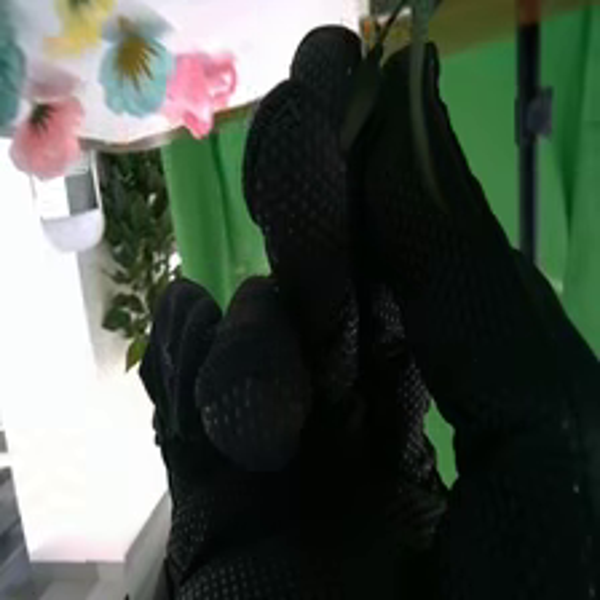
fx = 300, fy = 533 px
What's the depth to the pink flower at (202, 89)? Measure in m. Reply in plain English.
Its depth is about 0.24 meters.
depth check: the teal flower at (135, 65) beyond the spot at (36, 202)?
no
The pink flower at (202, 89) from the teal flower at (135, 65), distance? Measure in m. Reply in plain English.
0.06 meters or so.
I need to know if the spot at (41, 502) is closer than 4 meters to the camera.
yes
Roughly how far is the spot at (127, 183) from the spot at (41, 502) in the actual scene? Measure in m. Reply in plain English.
Around 1.72 meters, point to point.
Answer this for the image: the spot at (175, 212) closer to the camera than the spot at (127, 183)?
yes
